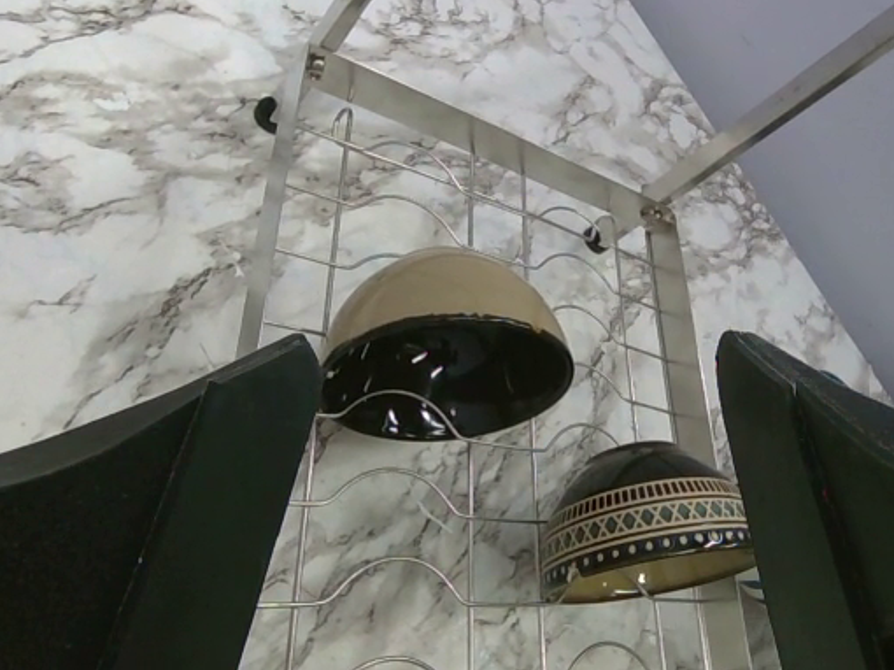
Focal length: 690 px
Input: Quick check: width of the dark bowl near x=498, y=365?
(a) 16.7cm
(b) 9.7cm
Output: b
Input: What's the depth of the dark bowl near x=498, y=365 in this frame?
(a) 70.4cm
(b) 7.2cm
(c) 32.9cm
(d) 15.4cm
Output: c
